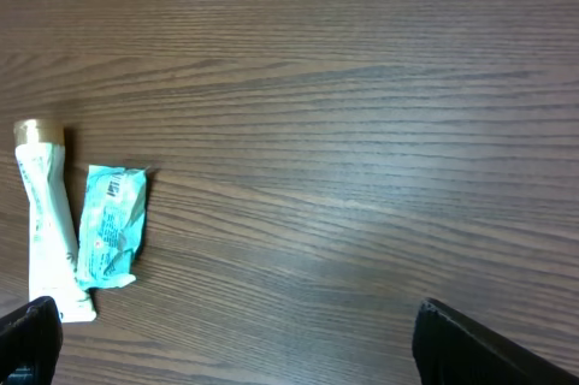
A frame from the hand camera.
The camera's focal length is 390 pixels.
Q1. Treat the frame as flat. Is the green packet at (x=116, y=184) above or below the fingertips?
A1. above

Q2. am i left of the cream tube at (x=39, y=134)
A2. no

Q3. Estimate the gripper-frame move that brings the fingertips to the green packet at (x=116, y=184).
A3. 4.5 inches left, 3.5 inches down and 10.2 inches forward

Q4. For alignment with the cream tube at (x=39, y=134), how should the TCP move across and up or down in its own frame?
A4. 8.0 inches left and 2.2 inches down

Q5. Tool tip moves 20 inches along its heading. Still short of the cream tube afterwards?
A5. no

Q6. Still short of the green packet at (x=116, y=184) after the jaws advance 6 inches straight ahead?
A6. yes

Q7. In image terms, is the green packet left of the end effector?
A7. yes

